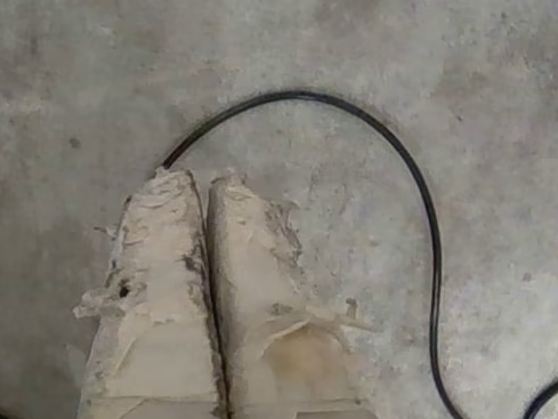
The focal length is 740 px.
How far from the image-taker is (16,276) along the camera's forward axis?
1.711 feet

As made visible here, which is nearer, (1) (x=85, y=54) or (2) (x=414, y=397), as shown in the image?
(1) (x=85, y=54)

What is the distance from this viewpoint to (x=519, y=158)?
21.80 inches

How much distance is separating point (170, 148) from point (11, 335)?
0.19 metres

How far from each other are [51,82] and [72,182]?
7.1 cm

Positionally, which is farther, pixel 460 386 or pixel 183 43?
pixel 460 386

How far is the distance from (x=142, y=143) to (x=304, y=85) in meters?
0.12

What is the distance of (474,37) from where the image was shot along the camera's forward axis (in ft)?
1.74

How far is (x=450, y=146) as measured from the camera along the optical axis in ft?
1.79

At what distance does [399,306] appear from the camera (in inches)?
22.28

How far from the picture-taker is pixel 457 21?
52.5 centimetres

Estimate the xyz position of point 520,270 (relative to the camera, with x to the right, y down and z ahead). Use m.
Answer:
(0.171, 0.045, 0.574)

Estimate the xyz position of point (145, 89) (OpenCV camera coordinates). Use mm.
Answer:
(-95, -83, 505)

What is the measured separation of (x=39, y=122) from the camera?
0.50m

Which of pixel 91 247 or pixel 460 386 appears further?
pixel 460 386

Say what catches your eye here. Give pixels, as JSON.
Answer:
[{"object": "black cable", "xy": [434, 264]}]

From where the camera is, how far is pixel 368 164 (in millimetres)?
538

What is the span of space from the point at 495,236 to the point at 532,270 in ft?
0.13
